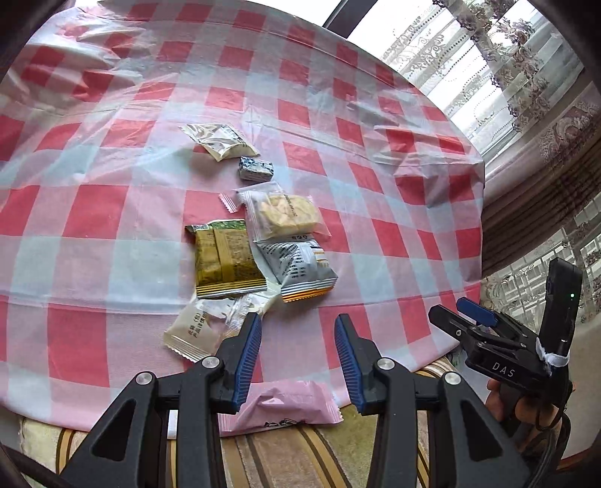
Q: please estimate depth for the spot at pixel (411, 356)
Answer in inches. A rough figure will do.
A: 9 in
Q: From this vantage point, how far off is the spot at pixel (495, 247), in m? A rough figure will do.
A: 1.20 m
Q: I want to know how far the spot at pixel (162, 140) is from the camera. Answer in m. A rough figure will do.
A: 0.20 m
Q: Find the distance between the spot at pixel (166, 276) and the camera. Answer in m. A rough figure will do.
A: 0.15 m
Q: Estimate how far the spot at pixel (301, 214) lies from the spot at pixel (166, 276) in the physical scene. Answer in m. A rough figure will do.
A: 0.13 m
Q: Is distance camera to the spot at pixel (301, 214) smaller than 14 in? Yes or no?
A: Yes
